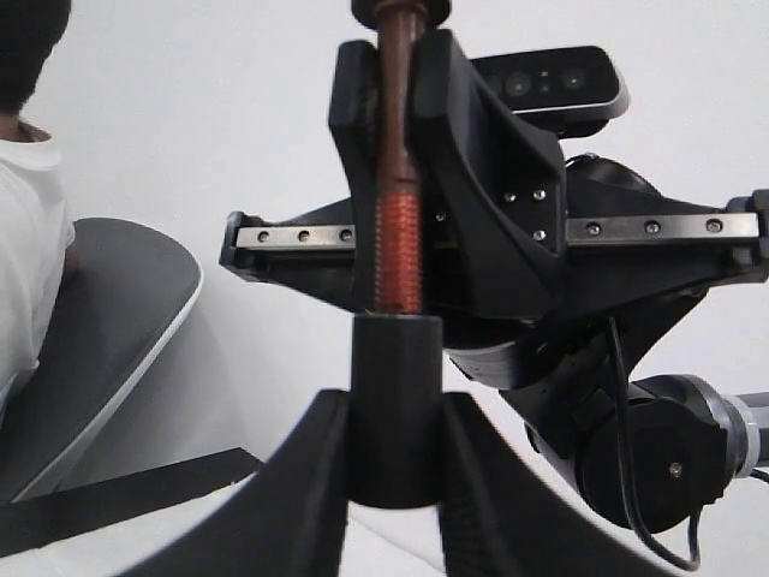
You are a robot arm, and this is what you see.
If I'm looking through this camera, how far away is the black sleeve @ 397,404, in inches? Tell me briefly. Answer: The camera is separated from the black sleeve @ 397,404 by 4.1 inches.
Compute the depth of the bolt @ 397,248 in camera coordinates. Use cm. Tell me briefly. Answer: The depth of the bolt @ 397,248 is 11.2 centimetres.
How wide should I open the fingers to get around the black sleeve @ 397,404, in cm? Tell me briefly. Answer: To grasp the black sleeve @ 397,404, the gripper must open about 1.7 centimetres.
